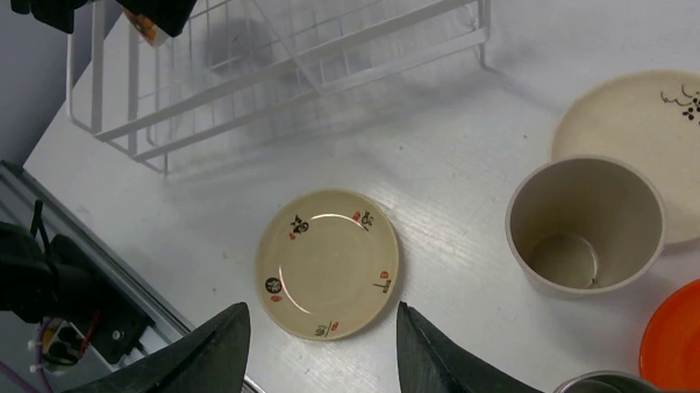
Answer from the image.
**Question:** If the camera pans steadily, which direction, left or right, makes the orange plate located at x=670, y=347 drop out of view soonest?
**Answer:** Left.

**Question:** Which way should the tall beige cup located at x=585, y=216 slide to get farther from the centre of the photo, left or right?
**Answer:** Right.

